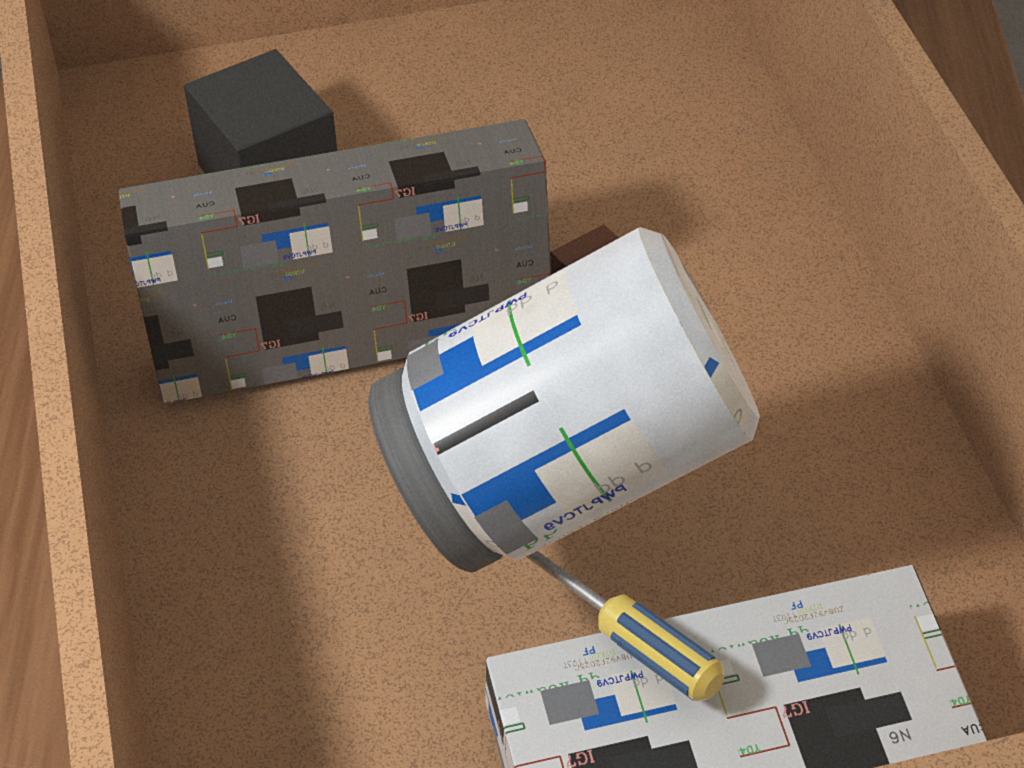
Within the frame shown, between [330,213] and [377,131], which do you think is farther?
[377,131]

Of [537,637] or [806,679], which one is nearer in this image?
[806,679]

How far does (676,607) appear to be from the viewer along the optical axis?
2.470 feet

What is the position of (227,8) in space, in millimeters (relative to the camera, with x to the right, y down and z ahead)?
(-155, -205, 992)

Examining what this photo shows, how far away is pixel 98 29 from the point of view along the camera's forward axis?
3.220ft

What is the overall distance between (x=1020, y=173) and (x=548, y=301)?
38.4cm

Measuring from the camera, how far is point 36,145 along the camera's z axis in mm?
774

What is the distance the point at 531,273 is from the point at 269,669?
21.8 centimetres

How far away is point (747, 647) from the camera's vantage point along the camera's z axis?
684mm

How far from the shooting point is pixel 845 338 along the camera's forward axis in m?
0.853

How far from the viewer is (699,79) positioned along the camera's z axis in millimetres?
982

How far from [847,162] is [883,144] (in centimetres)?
5.1

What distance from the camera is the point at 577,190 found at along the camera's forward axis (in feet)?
3.031

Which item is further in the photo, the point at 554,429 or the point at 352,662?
the point at 352,662

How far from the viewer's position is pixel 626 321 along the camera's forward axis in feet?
2.074

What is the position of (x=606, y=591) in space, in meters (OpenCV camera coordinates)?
(0.039, 0.087, 0.759)

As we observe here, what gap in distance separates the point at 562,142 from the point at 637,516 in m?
0.248
